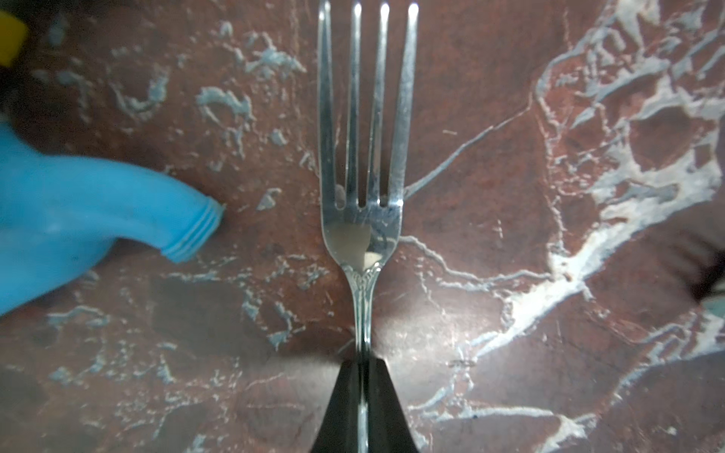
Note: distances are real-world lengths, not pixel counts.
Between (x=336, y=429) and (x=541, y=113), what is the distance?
0.110 metres

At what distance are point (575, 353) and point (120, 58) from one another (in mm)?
193

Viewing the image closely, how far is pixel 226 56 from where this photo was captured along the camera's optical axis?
0.078m

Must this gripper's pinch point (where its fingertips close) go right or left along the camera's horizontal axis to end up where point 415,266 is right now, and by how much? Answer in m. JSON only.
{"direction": "right", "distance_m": 0.020}

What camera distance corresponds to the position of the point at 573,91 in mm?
87

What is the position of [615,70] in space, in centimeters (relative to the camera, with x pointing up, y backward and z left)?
(4.9, -8.6, -8.6)

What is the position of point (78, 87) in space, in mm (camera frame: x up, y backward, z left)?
(39, -77, 86)

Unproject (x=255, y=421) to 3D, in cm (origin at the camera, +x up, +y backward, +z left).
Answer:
(-7.5, -10.4, 4.4)

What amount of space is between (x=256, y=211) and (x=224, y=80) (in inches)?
1.55

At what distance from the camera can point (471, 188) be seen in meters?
0.091

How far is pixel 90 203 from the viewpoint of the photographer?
6.1 centimetres

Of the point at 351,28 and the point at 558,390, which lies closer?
the point at 351,28

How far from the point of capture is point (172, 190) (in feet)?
0.227

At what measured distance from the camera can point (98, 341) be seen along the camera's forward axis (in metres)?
0.093

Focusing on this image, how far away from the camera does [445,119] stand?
0.086 m

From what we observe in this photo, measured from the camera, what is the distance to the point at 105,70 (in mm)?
76

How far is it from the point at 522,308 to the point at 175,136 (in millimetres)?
139

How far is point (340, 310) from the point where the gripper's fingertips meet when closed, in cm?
2.2

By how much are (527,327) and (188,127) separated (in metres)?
0.143

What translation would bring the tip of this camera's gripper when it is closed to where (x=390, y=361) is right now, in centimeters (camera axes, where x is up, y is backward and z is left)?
(-0.1, -0.8, -1.1)

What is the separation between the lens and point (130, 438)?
0.102 m

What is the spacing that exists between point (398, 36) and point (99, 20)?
88 mm

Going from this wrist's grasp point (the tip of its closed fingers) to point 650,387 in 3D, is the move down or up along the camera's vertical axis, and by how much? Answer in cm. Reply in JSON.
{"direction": "down", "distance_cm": 1.8}

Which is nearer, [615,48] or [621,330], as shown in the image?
[615,48]

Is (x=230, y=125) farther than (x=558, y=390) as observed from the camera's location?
No
